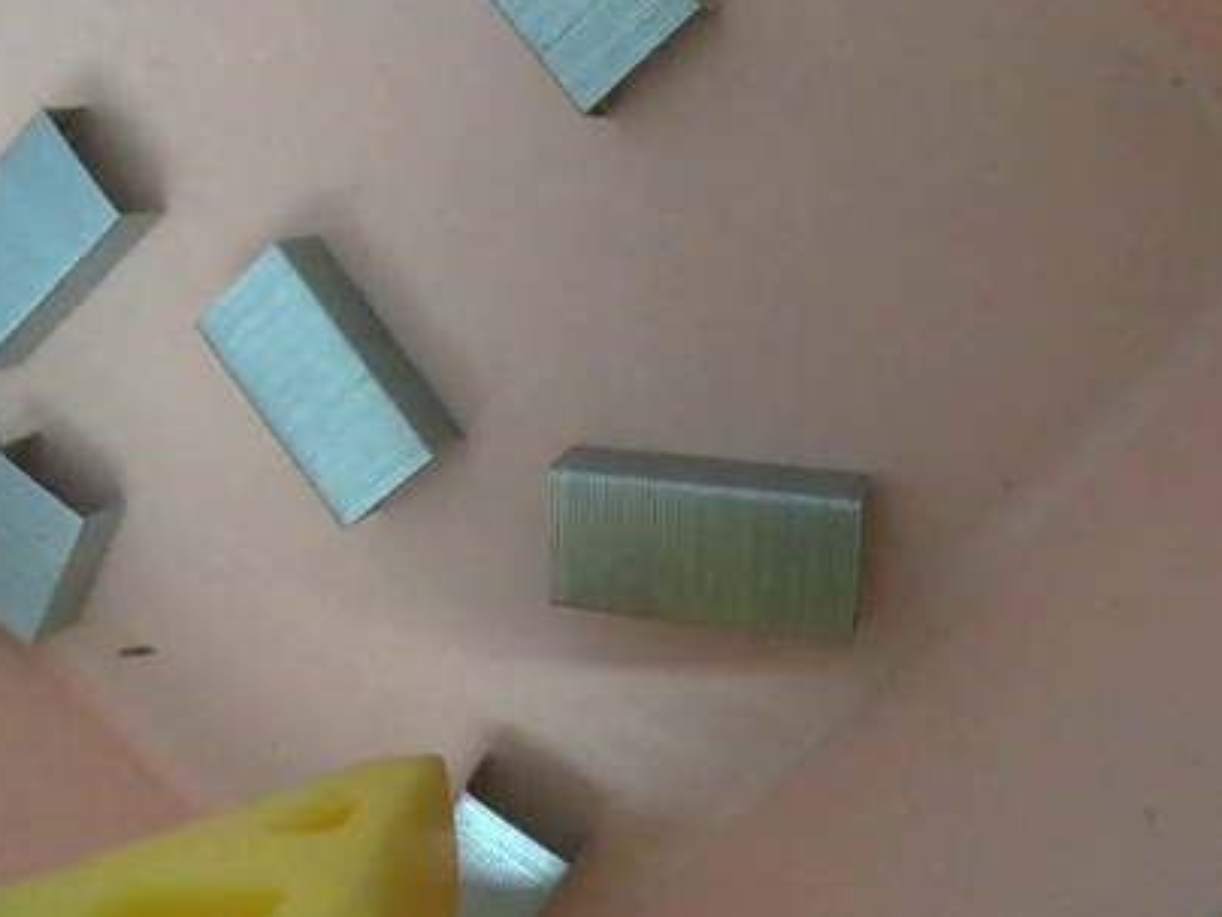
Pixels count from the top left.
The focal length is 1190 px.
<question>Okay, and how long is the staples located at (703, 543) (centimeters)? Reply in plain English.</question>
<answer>The overall length of the staples located at (703, 543) works out to 2.5 centimeters.</answer>
